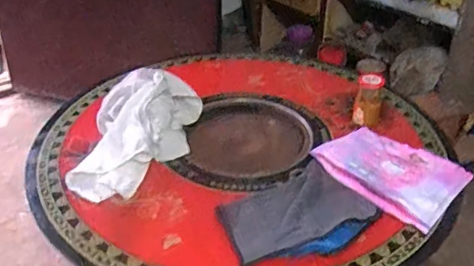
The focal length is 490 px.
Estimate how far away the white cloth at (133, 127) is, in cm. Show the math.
Edges: (162, 69), (96, 203)
Real span ≈ 31.1 cm
Span in the image = sqrt((162 - 96)^2 + (203 - 69)^2) = 149 px
Depth = focal length * real span / span in the image = 490 * 31.1 / 149 = 102.3 cm
